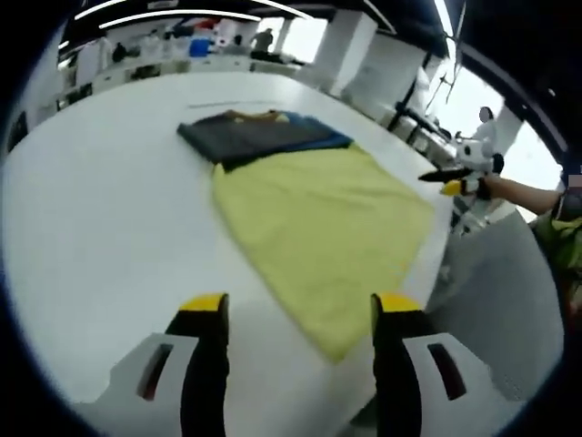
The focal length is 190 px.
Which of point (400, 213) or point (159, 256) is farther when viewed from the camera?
point (400, 213)

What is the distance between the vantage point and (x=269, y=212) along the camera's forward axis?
20.6 centimetres

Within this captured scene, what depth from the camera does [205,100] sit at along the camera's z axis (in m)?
0.40

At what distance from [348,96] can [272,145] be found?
4464mm

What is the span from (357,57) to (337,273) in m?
4.75

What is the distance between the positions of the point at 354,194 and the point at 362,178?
5.9cm

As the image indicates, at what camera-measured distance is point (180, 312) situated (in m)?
0.08

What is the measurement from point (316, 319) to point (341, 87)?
4.48 m

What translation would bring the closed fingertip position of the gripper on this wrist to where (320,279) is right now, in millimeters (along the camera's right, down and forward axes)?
(23, 11, 47)

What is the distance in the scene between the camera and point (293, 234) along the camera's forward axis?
0.20 metres

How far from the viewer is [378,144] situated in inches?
20.44

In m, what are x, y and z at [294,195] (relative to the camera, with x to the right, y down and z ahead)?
(-0.005, -0.022, 0.237)

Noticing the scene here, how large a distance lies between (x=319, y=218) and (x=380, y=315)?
0.492ft

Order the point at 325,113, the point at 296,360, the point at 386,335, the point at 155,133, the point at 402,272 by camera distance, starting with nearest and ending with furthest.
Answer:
the point at 386,335 → the point at 296,360 → the point at 402,272 → the point at 155,133 → the point at 325,113

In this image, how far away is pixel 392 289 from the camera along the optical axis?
0.608 feet

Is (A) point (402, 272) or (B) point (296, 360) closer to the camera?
(B) point (296, 360)

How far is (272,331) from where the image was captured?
0.13 meters

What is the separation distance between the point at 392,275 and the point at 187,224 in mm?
228

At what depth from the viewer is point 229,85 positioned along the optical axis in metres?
0.56

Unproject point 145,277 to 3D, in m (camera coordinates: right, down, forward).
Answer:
(-0.129, 0.053, 0.117)

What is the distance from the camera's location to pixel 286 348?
12.1cm

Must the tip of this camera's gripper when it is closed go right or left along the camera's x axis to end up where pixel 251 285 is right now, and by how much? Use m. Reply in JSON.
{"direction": "left", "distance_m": 0.037}

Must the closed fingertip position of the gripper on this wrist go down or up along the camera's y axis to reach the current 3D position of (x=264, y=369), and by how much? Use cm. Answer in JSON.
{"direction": "down", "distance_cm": 6.2}

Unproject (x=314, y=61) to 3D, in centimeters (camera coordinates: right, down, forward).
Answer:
(35.8, -349.7, 343.0)

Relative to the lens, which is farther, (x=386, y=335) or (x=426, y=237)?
(x=426, y=237)

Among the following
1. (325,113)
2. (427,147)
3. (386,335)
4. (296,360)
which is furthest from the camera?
(427,147)

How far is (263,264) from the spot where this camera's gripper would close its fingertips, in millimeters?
50
